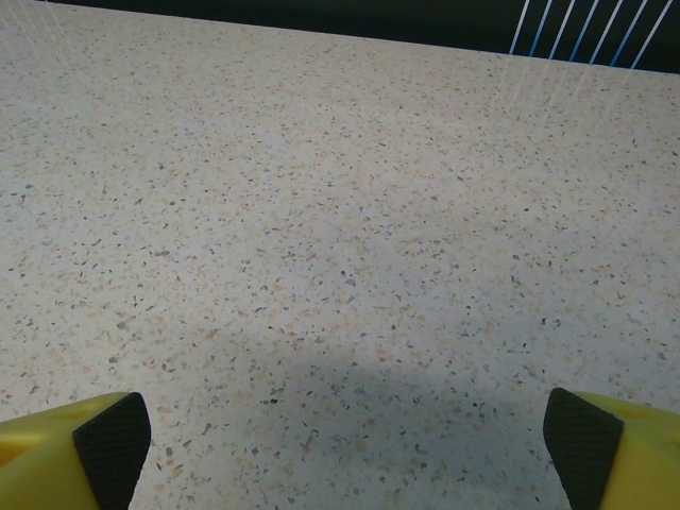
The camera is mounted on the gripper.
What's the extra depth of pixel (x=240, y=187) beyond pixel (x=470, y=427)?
around 8.7cm
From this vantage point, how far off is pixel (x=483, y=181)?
around 26.2cm
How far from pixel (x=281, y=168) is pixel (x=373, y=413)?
around 16.3cm
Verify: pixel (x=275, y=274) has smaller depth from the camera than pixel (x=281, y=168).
yes
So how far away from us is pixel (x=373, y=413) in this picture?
around 17.0cm
